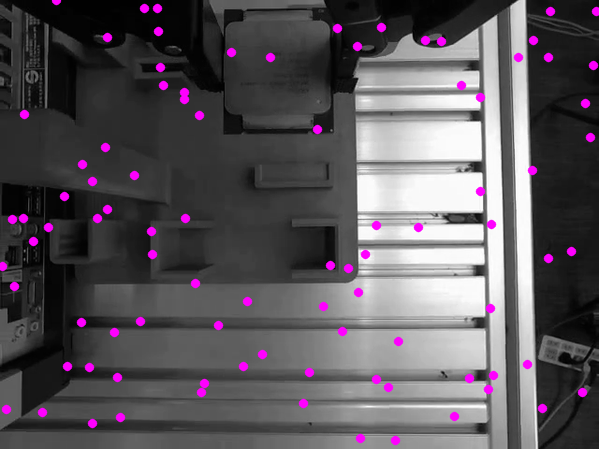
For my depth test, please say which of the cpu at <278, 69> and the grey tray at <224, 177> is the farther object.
the grey tray
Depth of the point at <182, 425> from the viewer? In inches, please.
11.1 inches
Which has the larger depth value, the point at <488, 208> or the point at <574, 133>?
the point at <574, 133>
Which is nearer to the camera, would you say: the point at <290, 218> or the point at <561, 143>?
the point at <290, 218>
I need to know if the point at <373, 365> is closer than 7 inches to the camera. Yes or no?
no
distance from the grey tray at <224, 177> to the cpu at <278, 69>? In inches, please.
5.9 inches
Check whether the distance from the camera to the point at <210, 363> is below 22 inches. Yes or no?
yes
